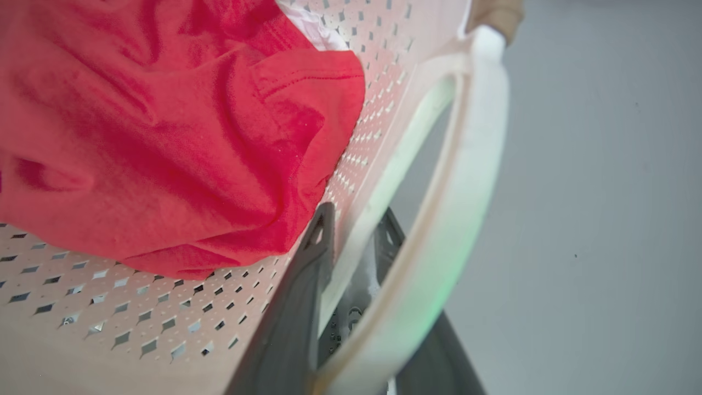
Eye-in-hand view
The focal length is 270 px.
Q1. How far does the spot at pixel <542, 275> lie from the point of view of this shot, in cm? No need to be exact. Answer in JSON.
A1. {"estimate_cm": 40}

Q2. How far does the spot at pixel <550, 187> lie from the point of view of this shot, in cm? No need to be exact. Answer in JSON.
A2. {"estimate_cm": 40}

Q3. how far the spot at pixel <542, 275> from the spot at pixel <550, 187>
Answer in cm. No need to be exact. Answer in JSON.
A3. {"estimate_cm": 13}

